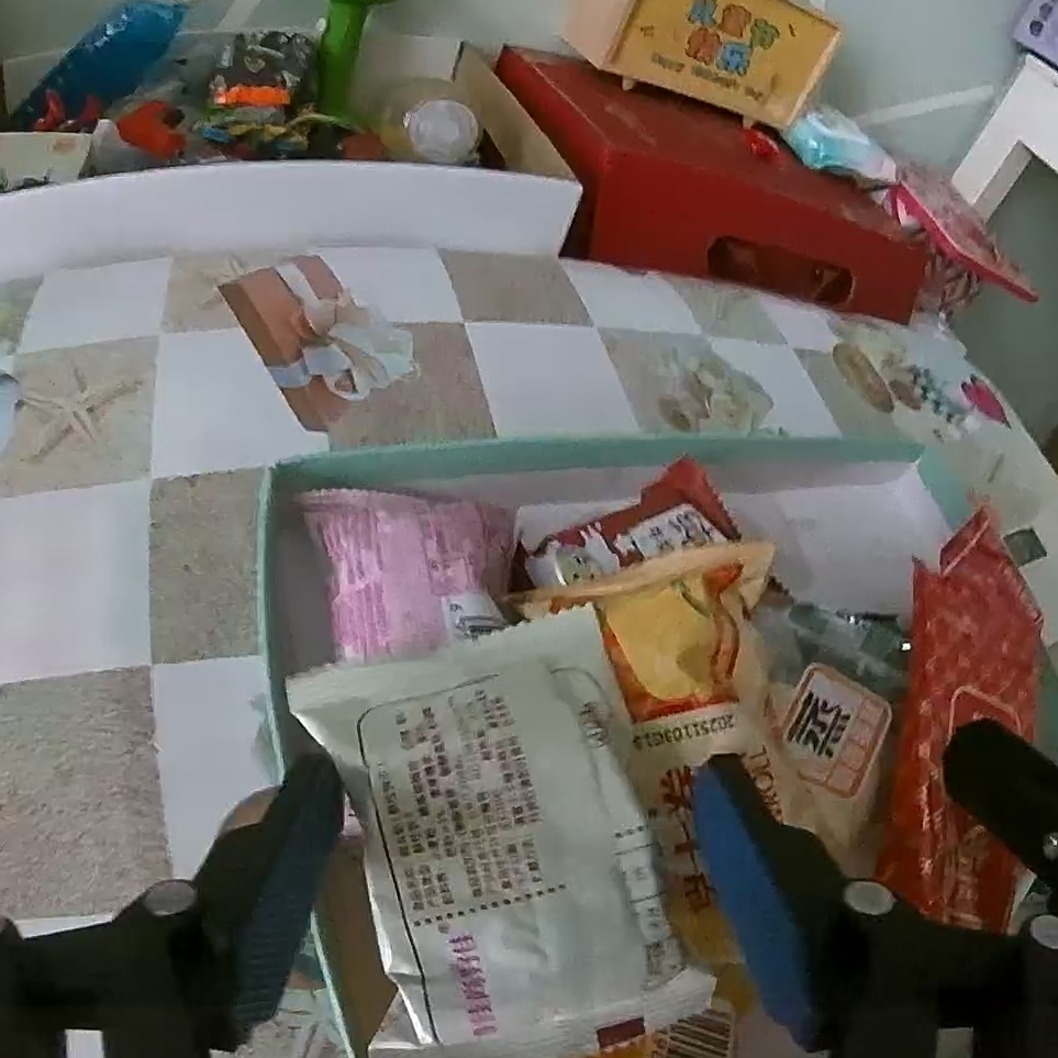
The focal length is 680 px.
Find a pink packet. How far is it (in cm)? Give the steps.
Pixel: (415, 568)
Opposite edges: (327, 574), (505, 574)
Size in pixels = 505 − 327 = 178 px
True size ≈ 4.5 cm
Distance = focal length × true size ÷ size in pixels = 680 × 4.5 ÷ 178 = 17.2 cm
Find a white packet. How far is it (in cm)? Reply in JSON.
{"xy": [525, 940], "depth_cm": 9.7}
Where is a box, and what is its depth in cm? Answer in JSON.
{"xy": [683, 191], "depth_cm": 36.1}
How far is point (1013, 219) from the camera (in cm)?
68.1
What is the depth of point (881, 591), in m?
0.249
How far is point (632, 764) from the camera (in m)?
0.130
